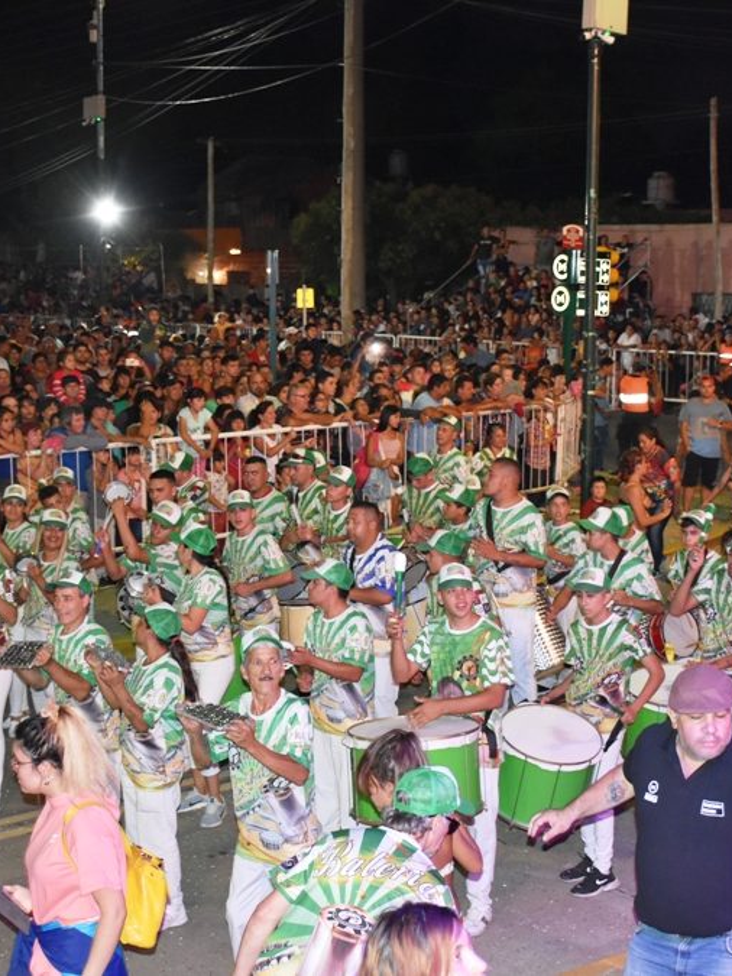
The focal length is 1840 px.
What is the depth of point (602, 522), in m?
10.428
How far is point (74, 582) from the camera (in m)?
9.062
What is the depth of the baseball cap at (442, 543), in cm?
990.0
